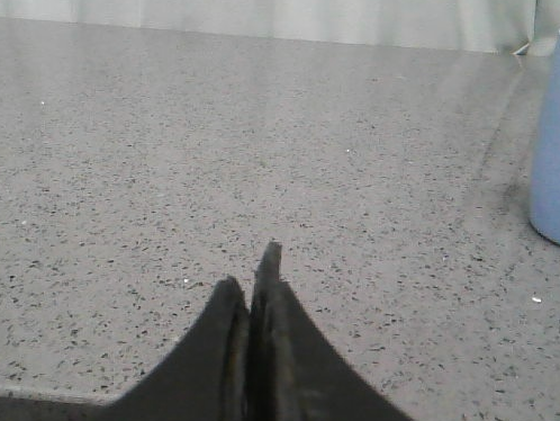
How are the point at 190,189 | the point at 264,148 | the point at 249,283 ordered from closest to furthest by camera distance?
the point at 249,283, the point at 190,189, the point at 264,148

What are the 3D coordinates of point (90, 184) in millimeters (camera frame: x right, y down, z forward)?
(-115, -16, 332)

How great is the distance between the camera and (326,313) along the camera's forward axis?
24.0 cm

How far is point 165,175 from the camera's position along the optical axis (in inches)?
13.80

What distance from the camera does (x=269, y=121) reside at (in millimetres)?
455

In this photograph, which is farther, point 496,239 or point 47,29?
point 47,29

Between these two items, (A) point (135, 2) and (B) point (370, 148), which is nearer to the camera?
(B) point (370, 148)

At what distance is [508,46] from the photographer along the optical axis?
29.51 inches

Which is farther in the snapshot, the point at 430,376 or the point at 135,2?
the point at 135,2

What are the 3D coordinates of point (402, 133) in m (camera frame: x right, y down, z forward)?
(0.098, -0.062, 0.449)

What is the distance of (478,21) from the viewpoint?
2.429 ft

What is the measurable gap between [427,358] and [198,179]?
0.184 metres

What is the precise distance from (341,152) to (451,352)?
8.09 inches

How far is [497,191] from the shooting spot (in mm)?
364

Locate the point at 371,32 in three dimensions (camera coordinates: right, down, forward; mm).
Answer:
(124, -241, 747)

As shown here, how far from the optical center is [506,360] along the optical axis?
0.224 meters

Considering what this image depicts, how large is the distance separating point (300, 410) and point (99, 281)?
0.197m

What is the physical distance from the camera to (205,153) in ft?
1.267

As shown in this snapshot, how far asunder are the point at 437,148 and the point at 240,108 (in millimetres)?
169

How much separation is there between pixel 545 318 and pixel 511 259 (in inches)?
1.83

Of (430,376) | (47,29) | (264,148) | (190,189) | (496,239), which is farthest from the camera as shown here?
(47,29)

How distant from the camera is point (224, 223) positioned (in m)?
0.302

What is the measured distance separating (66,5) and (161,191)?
1.772 ft
